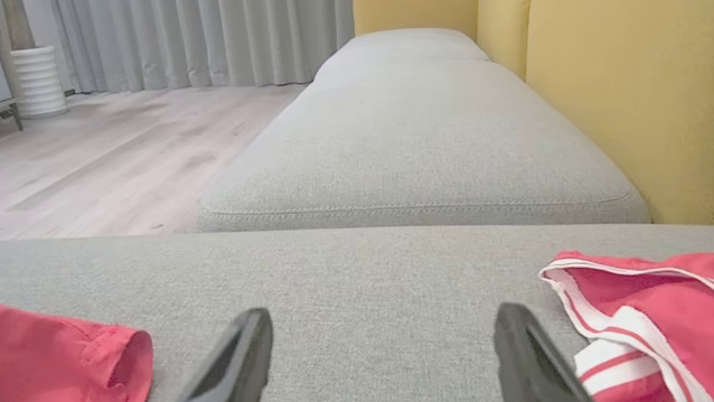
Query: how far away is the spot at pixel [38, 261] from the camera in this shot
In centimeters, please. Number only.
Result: 44.3
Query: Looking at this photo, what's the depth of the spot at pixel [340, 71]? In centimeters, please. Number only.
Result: 160.2
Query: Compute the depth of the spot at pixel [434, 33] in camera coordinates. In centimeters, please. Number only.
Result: 249.5
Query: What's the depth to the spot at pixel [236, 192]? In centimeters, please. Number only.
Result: 69.4
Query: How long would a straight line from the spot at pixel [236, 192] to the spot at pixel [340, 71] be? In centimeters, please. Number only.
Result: 97.7
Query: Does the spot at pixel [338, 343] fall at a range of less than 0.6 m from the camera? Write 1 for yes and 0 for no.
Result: 1
